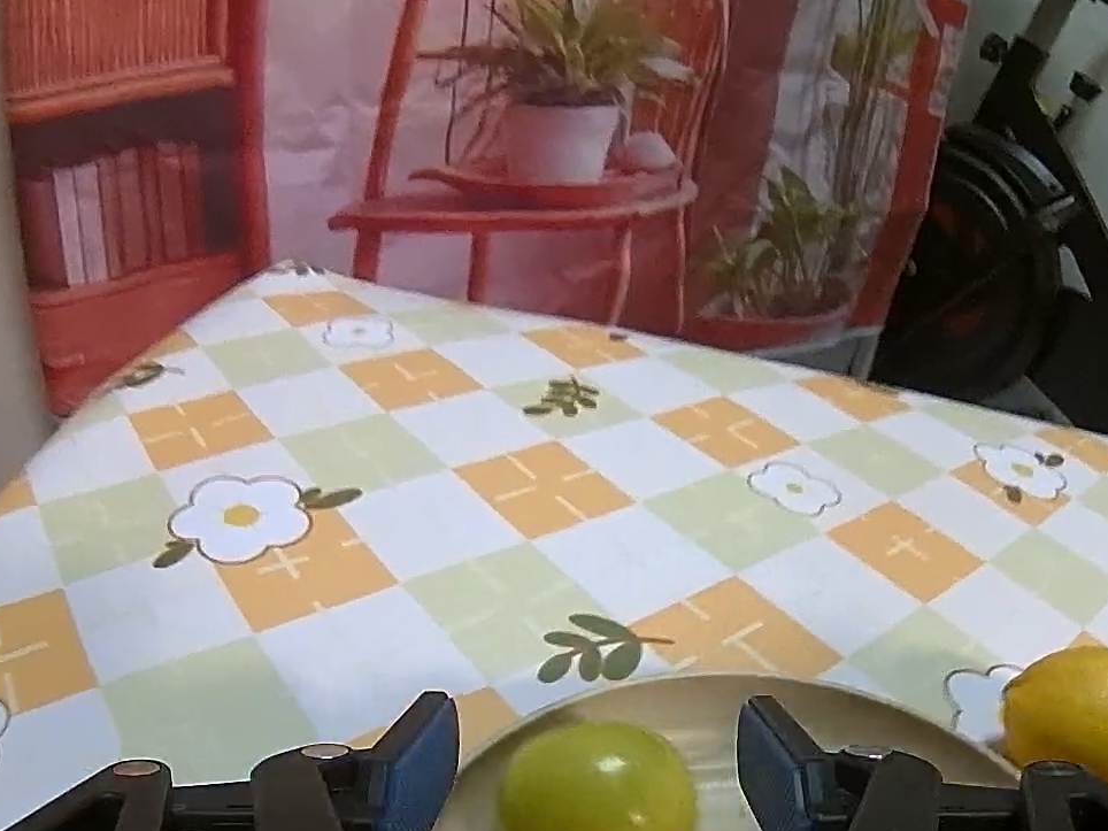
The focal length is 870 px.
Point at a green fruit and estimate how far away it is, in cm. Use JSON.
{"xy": [598, 807], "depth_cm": 18.7}
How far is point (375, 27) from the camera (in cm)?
64.9
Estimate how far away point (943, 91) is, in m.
1.153
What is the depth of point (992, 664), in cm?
30.5
